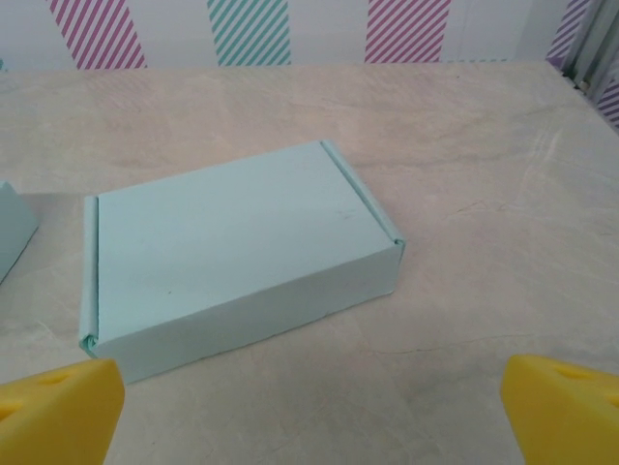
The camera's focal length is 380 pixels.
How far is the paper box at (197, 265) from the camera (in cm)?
18.3
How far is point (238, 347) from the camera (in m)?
0.197
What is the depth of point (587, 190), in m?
0.272
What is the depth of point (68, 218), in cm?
26.9
